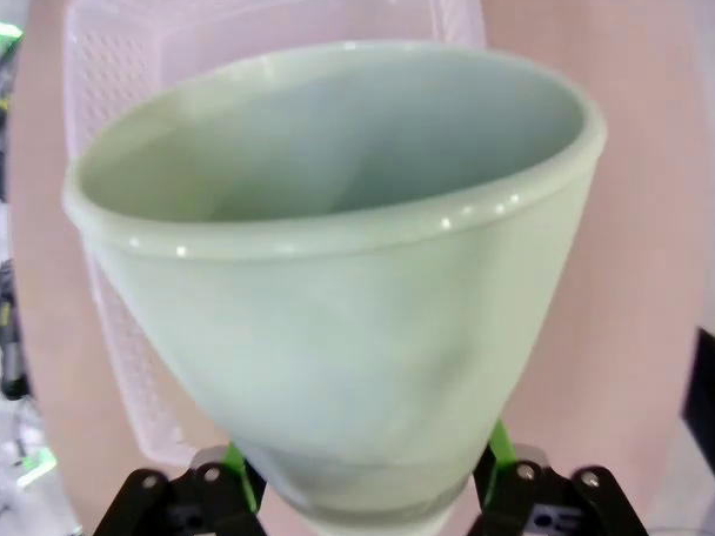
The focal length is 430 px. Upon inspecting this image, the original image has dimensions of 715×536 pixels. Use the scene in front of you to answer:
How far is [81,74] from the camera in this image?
7.27 inches

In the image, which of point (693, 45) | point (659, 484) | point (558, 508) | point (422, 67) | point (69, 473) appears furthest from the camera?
point (69, 473)

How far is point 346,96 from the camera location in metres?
0.112

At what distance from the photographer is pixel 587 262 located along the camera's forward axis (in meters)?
0.242

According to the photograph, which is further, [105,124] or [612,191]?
[612,191]

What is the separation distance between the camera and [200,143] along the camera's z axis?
0.334 feet

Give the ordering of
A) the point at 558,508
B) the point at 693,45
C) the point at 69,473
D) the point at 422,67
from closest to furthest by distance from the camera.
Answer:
1. the point at 558,508
2. the point at 422,67
3. the point at 693,45
4. the point at 69,473

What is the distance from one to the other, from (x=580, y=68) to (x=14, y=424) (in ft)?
2.846

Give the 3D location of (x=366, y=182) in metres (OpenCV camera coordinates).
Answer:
(0.003, -0.025, 0.122)

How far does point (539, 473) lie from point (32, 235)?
41.5 centimetres

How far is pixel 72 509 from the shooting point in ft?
1.188

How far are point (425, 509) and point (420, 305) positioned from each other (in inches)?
3.20

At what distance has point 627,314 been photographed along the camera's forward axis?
0.242 metres

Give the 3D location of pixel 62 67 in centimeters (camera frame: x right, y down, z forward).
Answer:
(-25.8, -17.8, 28.1)

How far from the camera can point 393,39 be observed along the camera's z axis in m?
0.246

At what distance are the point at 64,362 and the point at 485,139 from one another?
39.5 centimetres

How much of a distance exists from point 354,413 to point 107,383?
33.9cm

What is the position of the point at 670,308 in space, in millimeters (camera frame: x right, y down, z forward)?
(214, 26, 236)

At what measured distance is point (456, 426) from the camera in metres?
0.075

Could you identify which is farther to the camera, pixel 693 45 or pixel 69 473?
pixel 69 473

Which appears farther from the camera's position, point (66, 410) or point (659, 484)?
point (66, 410)

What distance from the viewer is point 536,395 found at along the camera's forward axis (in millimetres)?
259
